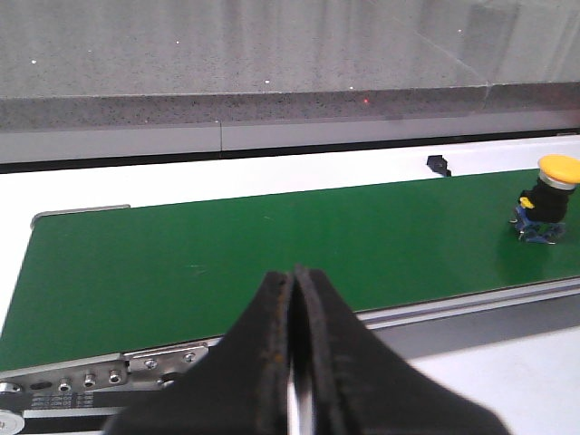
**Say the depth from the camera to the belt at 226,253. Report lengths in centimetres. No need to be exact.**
About 37 cm.

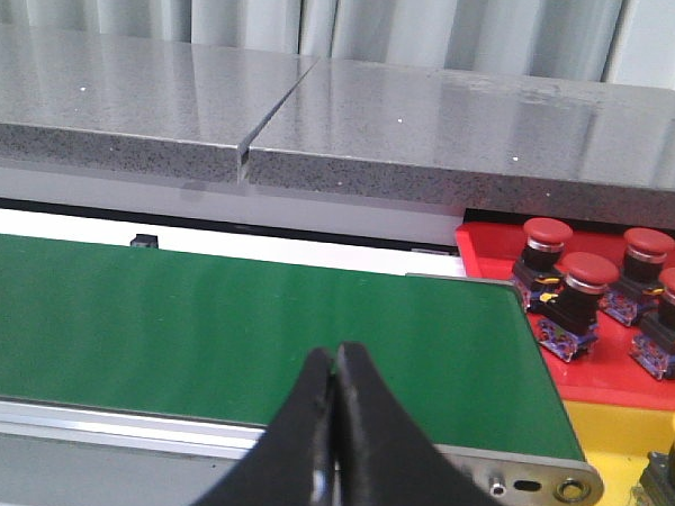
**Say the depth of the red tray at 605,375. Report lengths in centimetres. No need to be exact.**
About 39 cm.

